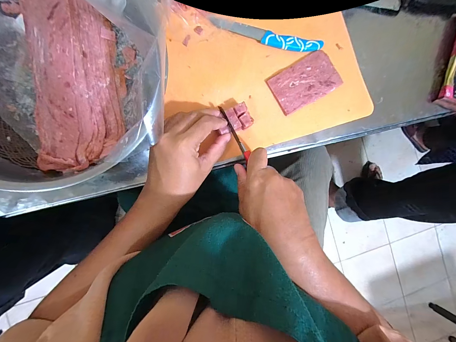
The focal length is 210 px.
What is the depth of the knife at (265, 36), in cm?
31.7
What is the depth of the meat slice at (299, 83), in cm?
32.3
